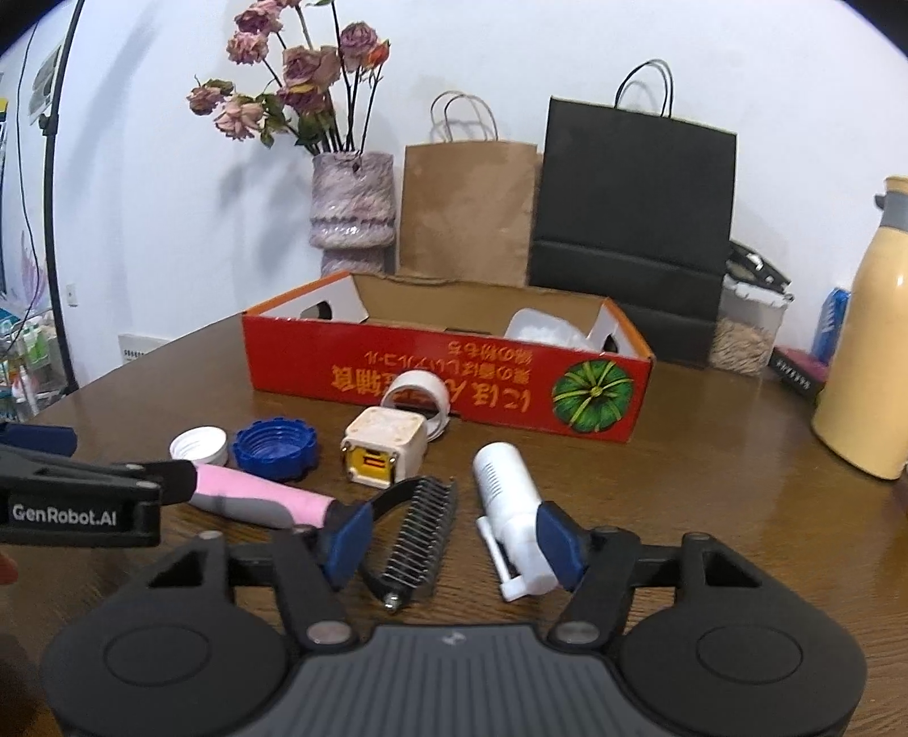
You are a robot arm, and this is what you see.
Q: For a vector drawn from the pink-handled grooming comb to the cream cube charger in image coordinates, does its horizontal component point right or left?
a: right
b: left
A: a
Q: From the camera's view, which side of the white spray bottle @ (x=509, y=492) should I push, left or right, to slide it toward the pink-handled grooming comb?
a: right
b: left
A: a
